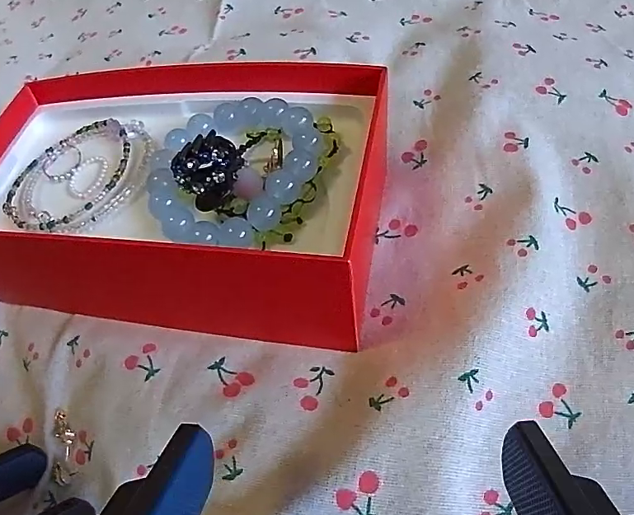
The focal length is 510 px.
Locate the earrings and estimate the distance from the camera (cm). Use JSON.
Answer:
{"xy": [68, 438], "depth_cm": 17.0}

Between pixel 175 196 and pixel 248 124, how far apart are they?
42mm

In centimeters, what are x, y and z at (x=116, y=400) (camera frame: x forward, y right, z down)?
(17.5, -7.6, 5.2)

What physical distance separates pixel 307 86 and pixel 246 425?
130 mm

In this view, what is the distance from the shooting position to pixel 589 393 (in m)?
0.153

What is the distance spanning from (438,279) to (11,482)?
0.588ft

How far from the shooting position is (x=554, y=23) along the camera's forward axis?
0.833 feet

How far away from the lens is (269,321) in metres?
0.169

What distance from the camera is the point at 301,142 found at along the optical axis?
177mm

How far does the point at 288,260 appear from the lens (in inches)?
5.41

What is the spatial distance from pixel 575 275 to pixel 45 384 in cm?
21.6

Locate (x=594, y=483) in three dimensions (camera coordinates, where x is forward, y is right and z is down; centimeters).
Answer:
(8.0, 5.3, 4.3)

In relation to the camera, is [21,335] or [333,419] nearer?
[333,419]

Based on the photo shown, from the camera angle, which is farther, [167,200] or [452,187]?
[452,187]

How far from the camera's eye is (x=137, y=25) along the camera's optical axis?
1.026ft

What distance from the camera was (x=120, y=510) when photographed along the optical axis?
0.265 ft

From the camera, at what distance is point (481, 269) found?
0.177 metres

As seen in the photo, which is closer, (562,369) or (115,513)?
(115,513)
